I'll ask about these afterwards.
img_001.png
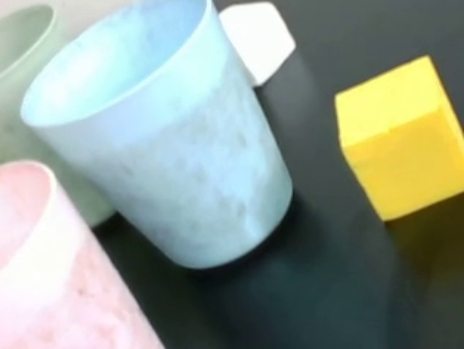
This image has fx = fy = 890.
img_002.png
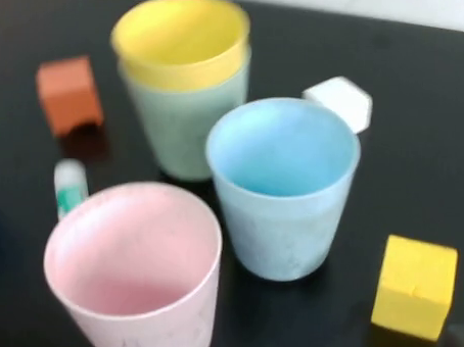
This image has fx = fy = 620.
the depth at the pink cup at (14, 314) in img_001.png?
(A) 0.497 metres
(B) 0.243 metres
B

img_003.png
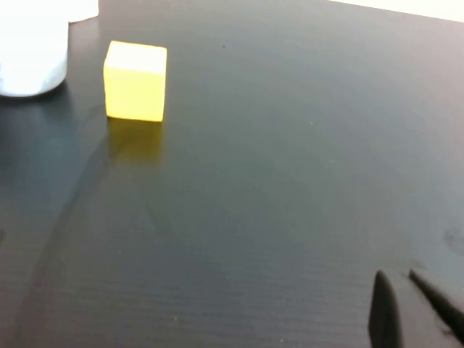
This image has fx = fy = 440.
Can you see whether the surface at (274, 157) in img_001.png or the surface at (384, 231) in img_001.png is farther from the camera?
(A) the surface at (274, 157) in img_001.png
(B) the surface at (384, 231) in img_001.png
A

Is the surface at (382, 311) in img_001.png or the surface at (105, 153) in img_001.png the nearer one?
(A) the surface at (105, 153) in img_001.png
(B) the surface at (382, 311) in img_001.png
B

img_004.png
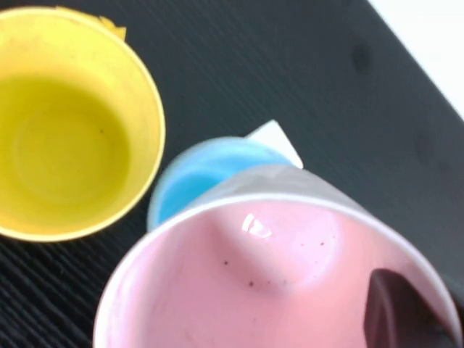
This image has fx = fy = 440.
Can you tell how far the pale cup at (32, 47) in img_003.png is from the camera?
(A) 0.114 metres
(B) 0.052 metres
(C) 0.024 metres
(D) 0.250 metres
D

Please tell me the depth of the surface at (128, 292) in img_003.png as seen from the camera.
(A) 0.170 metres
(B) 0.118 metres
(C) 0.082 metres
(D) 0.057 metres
A

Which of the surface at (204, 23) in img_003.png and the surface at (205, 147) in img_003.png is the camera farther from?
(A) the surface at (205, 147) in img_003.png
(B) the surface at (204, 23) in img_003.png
B

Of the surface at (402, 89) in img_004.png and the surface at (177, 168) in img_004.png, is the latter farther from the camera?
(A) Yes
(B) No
B

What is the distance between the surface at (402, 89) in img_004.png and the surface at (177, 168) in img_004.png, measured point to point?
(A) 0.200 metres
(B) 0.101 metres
A

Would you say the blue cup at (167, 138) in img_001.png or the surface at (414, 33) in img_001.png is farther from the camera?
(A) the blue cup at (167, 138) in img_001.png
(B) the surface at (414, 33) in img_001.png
B

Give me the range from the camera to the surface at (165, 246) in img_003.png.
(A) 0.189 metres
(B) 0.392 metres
A

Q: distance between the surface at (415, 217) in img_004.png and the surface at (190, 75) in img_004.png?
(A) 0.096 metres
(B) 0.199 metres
B

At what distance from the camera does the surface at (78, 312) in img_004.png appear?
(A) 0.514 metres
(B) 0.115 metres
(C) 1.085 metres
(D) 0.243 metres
D

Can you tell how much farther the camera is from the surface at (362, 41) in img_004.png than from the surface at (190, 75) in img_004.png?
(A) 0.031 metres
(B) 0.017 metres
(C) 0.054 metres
C

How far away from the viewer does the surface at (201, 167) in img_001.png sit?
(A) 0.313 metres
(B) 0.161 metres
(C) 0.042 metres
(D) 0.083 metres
A

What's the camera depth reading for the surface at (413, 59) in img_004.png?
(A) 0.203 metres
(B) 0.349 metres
B

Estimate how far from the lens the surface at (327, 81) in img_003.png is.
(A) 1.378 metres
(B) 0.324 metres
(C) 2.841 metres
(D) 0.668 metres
B

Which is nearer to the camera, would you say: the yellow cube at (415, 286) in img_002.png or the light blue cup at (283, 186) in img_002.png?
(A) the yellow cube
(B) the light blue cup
A

